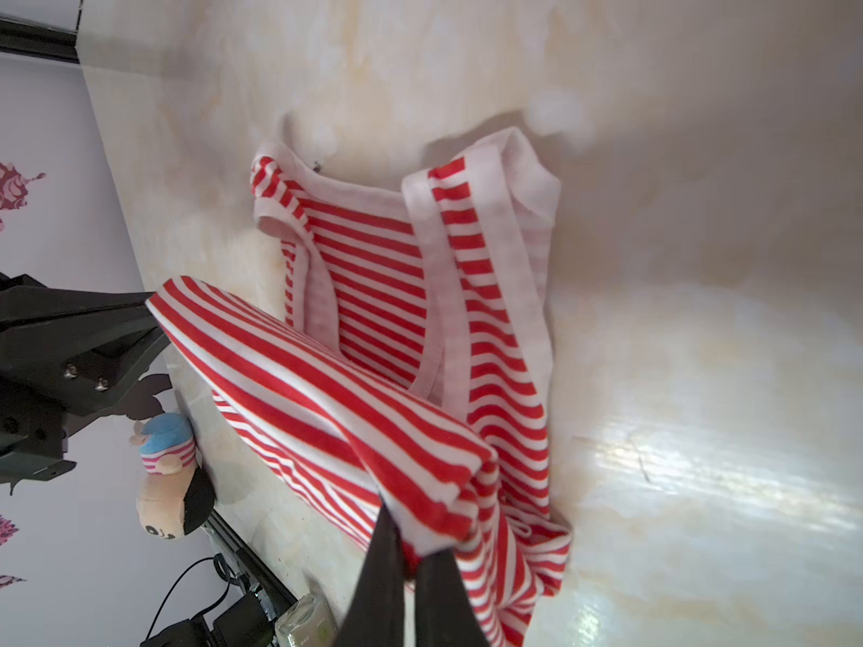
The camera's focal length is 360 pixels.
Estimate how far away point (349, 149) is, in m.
0.189
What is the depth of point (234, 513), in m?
0.533
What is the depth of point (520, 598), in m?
0.131
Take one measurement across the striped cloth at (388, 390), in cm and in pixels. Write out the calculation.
Physical span ≈ 12.8 cm
Edge pixels: (215, 396), (547, 386)
Span in pixels = sqrt((547 - 215)^2 + (396 - 386)^2) = 332 px
